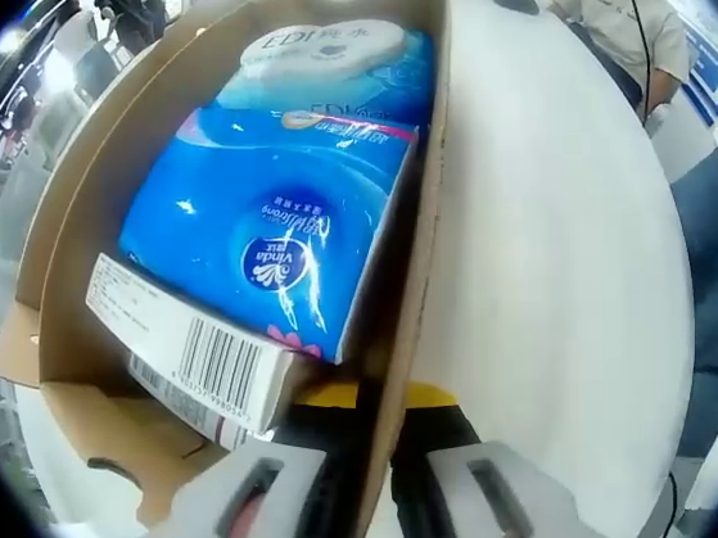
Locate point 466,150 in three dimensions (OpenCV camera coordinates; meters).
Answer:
(0.067, -0.074, 0.149)

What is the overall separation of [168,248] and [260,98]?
0.303ft

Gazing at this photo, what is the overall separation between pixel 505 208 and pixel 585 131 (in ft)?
0.455

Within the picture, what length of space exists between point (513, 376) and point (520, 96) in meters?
0.213

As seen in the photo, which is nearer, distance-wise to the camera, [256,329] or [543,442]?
[256,329]

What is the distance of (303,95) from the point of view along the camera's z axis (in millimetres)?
118

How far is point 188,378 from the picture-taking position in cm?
6.9

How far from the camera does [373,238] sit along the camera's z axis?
8.1 centimetres

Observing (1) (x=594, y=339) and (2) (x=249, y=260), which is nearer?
(2) (x=249, y=260)

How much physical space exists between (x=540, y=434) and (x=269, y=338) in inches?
5.46

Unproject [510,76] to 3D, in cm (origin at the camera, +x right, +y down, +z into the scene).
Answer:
(13.7, -17.6, 17.2)

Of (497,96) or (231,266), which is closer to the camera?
(231,266)

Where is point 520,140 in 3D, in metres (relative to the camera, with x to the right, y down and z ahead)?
(0.112, -0.089, 0.149)

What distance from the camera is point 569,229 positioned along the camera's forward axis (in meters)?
0.127

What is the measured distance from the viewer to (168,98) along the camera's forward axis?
0.109m

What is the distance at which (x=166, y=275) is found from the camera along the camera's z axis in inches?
3.33

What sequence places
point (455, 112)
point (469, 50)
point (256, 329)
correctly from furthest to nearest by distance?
1. point (469, 50)
2. point (455, 112)
3. point (256, 329)

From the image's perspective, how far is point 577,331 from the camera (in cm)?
11.0

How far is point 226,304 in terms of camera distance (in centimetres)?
7.8

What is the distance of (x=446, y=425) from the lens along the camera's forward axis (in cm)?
6.5

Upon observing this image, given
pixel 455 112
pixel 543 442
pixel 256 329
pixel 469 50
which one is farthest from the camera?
pixel 469 50

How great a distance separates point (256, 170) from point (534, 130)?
191 millimetres

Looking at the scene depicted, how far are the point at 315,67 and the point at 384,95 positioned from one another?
41mm
